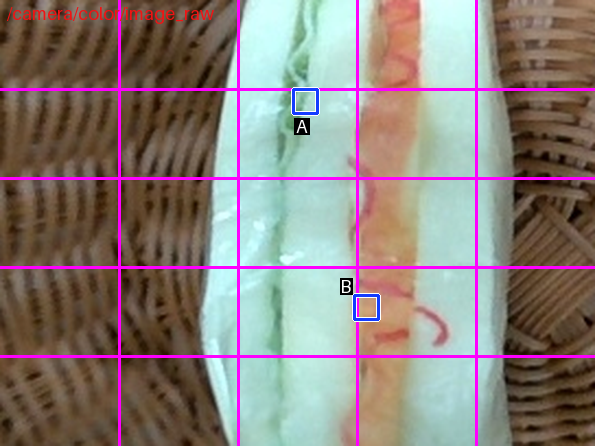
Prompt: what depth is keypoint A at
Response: Along the camera's viewing axis, keypoint A is 0.145 meters out.

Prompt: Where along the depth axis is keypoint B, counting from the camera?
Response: Keypoint B is at a depth of 0.129 meters.

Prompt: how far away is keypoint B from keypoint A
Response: As the crow flies, keypoint A to keypoint B is 0.038 meters.

